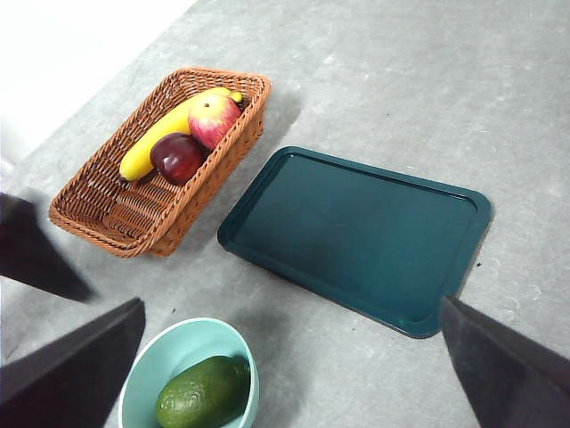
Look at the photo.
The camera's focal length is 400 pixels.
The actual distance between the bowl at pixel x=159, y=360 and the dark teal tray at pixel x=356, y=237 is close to 8.8 in.
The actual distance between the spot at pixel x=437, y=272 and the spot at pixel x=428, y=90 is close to 10.4 in.
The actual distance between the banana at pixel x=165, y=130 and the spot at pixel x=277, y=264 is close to 10.3 in.
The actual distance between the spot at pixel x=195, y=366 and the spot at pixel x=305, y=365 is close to 3.8 in.
